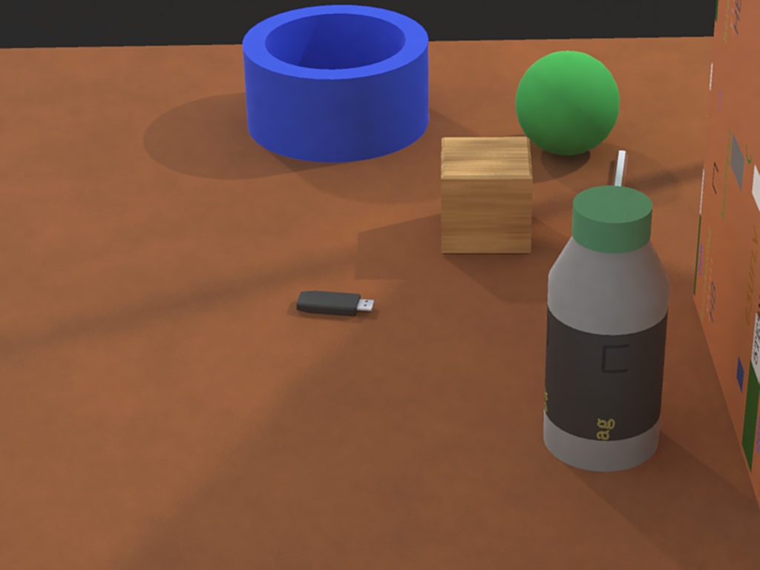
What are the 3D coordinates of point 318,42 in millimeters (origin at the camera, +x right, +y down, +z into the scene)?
(-34, -136, 1028)

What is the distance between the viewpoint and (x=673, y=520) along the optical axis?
70.5 centimetres

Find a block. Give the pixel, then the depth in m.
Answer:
(486, 195), 0.866 m

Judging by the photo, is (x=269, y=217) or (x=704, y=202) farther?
(x=269, y=217)

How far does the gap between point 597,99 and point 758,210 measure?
0.25 meters

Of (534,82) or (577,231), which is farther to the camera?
(534,82)

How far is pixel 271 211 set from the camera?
0.93m

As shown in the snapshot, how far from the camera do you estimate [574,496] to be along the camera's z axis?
71.9 cm

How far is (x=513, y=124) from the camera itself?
3.299 ft

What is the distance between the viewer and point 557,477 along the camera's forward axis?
73.0cm

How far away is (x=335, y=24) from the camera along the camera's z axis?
1024mm

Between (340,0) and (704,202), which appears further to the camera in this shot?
(340,0)

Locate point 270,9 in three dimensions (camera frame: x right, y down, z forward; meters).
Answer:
(-0.088, -0.221, 1.473)

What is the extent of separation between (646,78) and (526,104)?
0.436 ft

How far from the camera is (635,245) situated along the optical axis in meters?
0.69

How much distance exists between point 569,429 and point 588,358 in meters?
0.04

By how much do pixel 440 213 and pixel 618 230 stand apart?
242mm

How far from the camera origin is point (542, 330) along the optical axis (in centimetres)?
82.4
